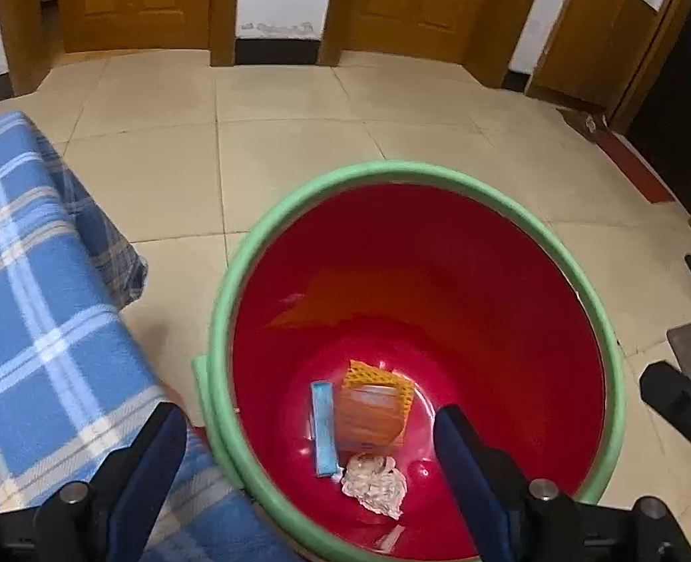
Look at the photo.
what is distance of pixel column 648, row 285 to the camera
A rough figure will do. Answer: The depth is 1.17 metres.
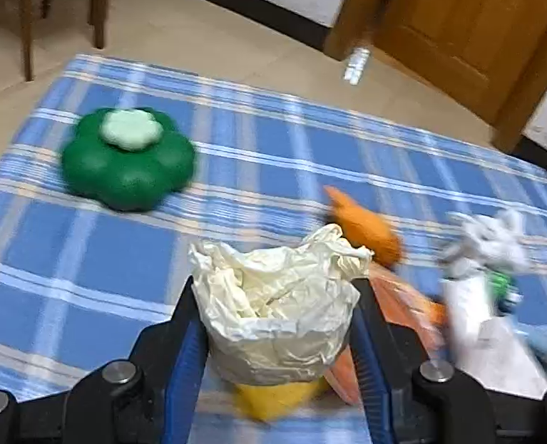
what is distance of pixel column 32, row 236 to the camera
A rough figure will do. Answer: The depth is 0.23 metres.
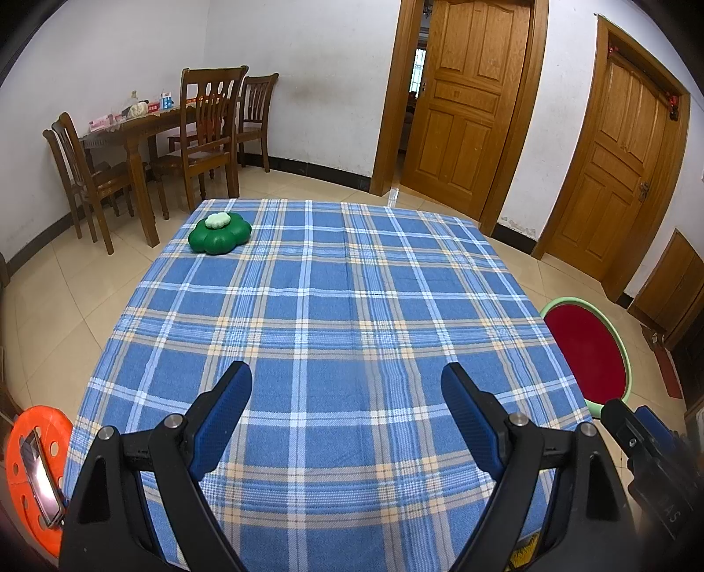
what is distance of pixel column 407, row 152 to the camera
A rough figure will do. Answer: The depth is 2.06 metres.
